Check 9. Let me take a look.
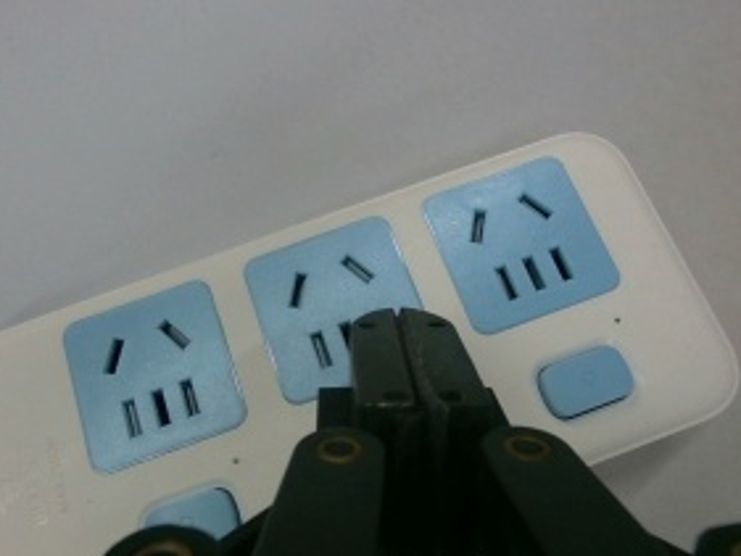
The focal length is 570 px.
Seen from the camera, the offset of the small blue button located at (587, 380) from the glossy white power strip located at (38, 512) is 0.112 m right, 0.027 m up and 0.000 m back.
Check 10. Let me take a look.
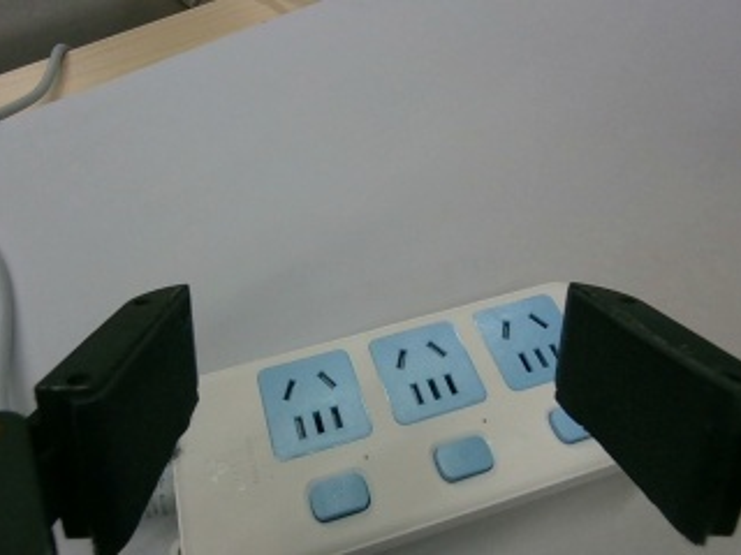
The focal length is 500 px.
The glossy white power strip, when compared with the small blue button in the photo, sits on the left.
